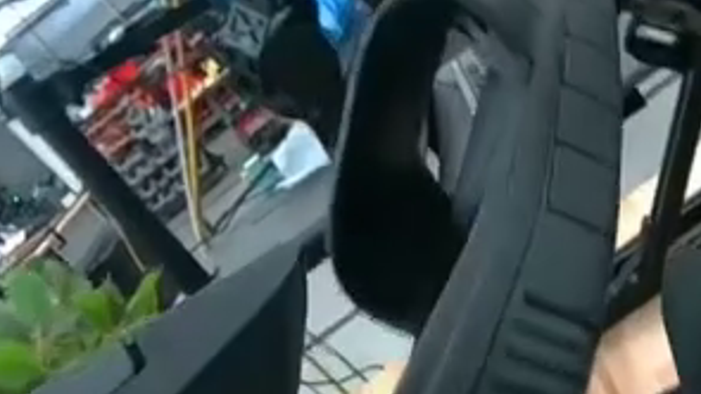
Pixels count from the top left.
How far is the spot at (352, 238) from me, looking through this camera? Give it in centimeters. Looking through the camera, the spot at (352, 238) is about 20.4 centimeters away.
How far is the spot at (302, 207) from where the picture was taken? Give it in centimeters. The spot at (302, 207) appears at a camera distance of 113.3 centimeters.
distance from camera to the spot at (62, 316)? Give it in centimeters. From where the picture was taken, the spot at (62, 316) is about 41.2 centimeters away.
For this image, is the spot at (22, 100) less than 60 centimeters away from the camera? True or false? false
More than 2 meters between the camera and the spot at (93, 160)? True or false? false
